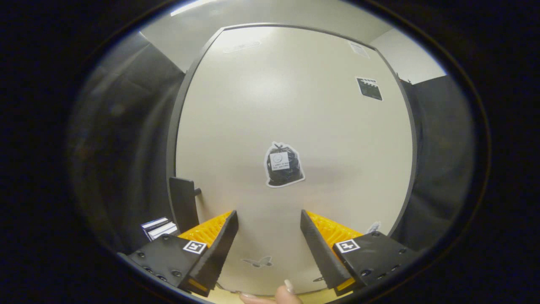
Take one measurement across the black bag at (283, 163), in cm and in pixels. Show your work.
Real size ≈ 3.2 cm
Opposite edges: (266, 165), (299, 163)
Apparent size = sqrt((299 - 266)^2 + (165 - 163)^2) = 33 px
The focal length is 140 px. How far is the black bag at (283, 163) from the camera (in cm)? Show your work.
Depth = focal length * real size / apparent size = 140 * 3.2 / 33 = 13.6 cm
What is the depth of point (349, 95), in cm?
12.8
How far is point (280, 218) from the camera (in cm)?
13.0
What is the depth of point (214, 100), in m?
0.141
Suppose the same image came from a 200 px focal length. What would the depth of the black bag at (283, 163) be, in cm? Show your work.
Depth = focal length * real size / apparent size = 200 * 3.2 / 33 = 19.4 cm
